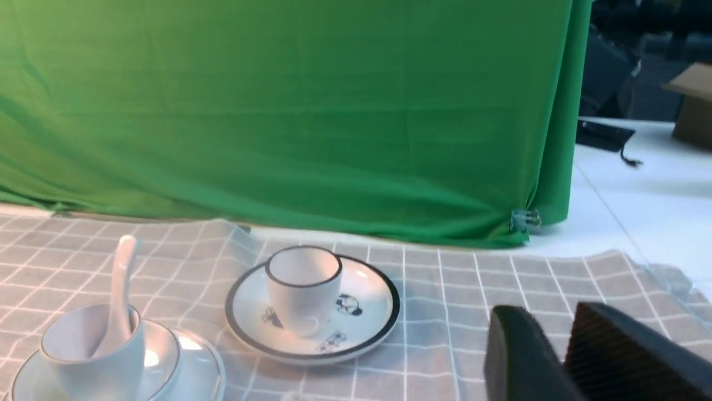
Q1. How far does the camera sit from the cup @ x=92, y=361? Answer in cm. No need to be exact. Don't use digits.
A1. thirty-eight centimetres

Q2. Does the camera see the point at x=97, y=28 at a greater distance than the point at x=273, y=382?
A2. yes

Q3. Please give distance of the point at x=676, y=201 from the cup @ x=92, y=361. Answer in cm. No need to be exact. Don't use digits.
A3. eighty-seven centimetres

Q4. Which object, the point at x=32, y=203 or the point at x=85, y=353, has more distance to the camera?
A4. the point at x=32, y=203

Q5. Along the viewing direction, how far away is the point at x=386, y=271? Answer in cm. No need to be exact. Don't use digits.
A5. sixty-four centimetres

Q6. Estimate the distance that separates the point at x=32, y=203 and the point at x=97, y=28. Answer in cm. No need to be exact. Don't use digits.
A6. twenty-nine centimetres

